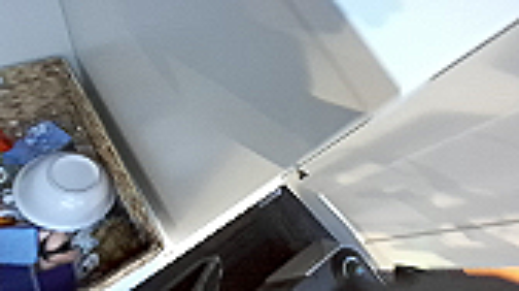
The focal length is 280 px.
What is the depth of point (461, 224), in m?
0.55
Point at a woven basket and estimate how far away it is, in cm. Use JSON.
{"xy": [112, 193], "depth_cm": 63.1}
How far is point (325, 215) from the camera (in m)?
0.90
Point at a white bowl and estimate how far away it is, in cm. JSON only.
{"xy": [66, 187], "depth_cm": 55.9}
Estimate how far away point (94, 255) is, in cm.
57.3
